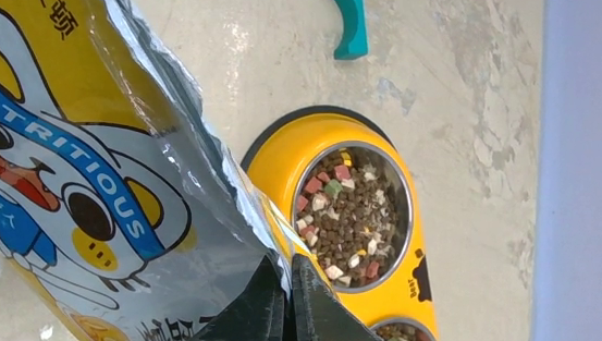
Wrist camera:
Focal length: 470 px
Operator: Where along the depth axis is the point at (283,186), counting from the camera? Give it in centimetres.
Robot: 40.3 centimetres
Operator: Where along the depth axis is the point at (323,73), counting from the camera? Give it in centimetres.
Robot: 47.7 centimetres
Operator: Where along the depth axis is the point at (125,250), counting from the camera? Give it in centimetres.
Robot: 16.8 centimetres
